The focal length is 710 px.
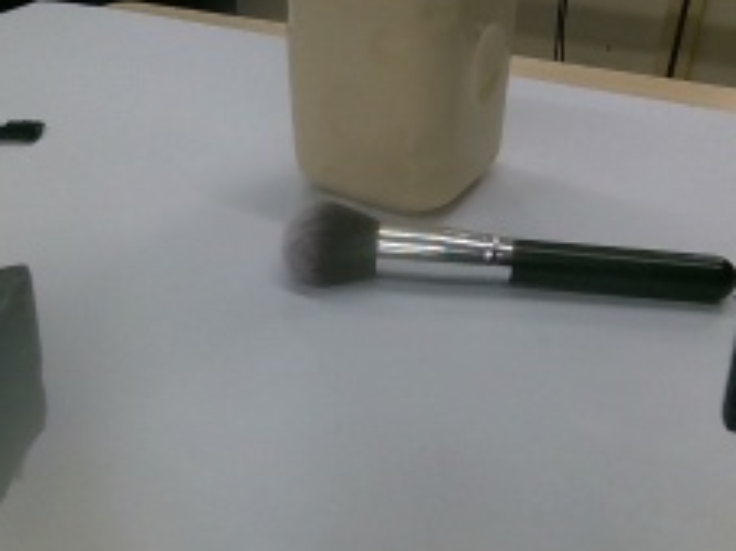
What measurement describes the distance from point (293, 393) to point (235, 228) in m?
0.107

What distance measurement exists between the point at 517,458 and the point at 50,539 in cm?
12.8

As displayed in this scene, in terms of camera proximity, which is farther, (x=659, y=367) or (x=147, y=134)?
(x=147, y=134)

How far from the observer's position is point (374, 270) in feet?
0.887

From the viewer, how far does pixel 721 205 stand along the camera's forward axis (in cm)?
32.0

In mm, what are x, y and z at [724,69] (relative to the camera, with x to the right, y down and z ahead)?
(688, -400, 1394)

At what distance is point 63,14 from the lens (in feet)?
2.027

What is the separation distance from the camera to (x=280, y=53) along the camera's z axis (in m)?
0.508

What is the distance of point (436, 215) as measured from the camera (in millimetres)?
315

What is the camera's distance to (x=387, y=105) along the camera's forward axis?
280 mm

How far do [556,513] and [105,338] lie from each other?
0.159 metres

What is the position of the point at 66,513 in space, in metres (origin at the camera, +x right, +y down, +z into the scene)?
(-0.082, 0.065, 0.189)

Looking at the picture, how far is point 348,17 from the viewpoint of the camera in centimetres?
27.0

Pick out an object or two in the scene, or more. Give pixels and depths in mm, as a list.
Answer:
- cream square cup (400, 59): 268 mm
- thick black makeup brush (507, 257): 264 mm

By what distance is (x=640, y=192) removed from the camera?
330 millimetres

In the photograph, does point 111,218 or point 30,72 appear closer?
point 111,218

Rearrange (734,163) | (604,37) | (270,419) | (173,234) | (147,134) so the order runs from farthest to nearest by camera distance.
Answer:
(604,37)
(147,134)
(734,163)
(173,234)
(270,419)

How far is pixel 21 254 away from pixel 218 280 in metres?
0.092
